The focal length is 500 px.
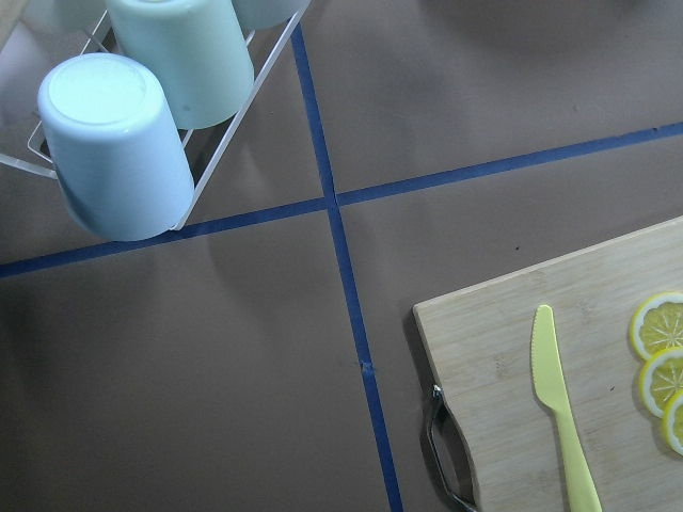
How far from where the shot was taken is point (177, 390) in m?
0.386

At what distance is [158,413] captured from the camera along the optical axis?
385mm

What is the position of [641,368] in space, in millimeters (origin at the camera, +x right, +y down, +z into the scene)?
(229, 84, 376)

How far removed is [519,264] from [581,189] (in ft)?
0.257

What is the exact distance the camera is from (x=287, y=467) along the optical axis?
15.19 inches

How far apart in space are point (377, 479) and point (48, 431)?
0.846 ft

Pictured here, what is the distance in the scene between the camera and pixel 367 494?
387 mm

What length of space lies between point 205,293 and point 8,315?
0.505 feet

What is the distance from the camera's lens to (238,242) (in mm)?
392

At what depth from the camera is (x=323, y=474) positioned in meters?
0.386

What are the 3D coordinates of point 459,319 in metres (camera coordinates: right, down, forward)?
(0.090, 0.047, 0.379)

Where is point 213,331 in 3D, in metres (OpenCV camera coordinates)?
(-0.100, 0.057, 0.388)

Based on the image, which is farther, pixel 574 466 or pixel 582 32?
pixel 582 32

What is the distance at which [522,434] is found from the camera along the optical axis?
1.235 ft

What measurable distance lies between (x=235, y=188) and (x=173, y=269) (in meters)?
0.080

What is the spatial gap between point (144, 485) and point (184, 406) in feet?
0.221

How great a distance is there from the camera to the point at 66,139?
0.236 m

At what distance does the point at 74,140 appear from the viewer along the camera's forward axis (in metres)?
0.236

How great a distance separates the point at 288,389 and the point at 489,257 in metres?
0.190
